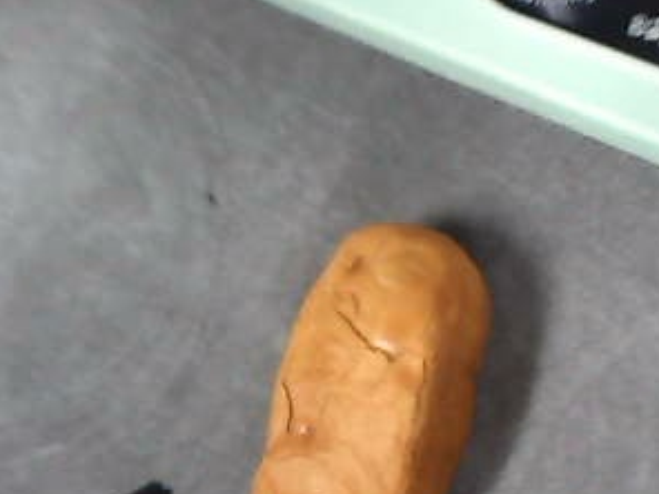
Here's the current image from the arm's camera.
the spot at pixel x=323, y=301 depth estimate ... 273 mm.
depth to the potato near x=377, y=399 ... 258 mm.
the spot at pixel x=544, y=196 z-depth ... 298 mm.
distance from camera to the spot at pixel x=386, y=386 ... 258 mm.
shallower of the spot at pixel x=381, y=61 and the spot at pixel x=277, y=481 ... The spot at pixel x=277, y=481.
